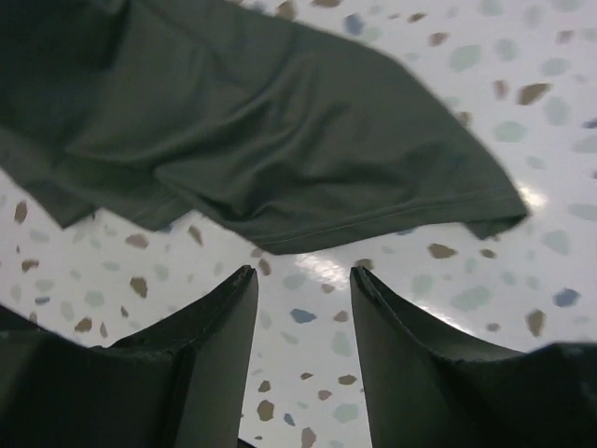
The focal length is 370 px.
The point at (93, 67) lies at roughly 0.26 m from the camera.
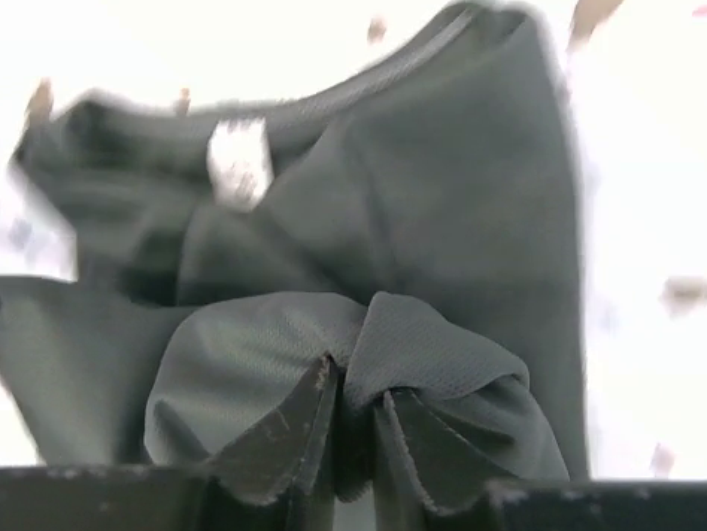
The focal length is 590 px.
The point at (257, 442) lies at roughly 0.09 m from the camera.
